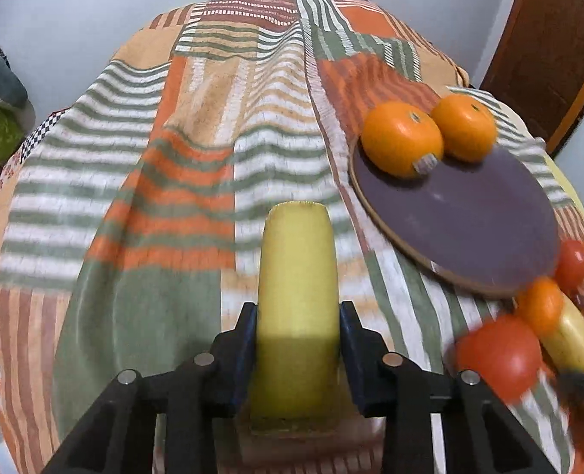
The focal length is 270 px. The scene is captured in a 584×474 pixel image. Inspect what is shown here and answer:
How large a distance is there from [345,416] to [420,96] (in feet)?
1.086

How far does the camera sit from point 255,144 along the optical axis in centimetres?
18.9

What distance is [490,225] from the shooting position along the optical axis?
16.3 centimetres

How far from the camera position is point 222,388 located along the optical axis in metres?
0.067

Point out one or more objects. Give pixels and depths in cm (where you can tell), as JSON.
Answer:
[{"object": "wooden door", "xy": [552, 47]}, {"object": "patchwork striped cloth", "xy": [161, 188], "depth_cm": 16.4}, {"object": "yellow-green corn cob", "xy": [296, 291], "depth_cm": 10.5}]

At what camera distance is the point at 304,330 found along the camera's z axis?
0.096 meters

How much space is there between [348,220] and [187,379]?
12.5cm

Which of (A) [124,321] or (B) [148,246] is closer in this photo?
(A) [124,321]

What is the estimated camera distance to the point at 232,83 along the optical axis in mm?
254

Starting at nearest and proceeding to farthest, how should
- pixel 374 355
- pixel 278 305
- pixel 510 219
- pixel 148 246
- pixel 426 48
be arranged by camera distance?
1. pixel 374 355
2. pixel 278 305
3. pixel 148 246
4. pixel 510 219
5. pixel 426 48

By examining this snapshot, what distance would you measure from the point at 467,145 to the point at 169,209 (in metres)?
0.234

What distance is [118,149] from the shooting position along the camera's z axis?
7.39 inches

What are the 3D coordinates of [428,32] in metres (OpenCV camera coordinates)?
(0.844, -1.304, 1.119)

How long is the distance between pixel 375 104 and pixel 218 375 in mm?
273

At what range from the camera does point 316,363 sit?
0.091 m

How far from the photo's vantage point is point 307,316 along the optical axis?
0.099 metres

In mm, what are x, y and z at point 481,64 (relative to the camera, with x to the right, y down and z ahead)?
(1509, -1410, 1363)

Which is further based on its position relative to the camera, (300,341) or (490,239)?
(490,239)
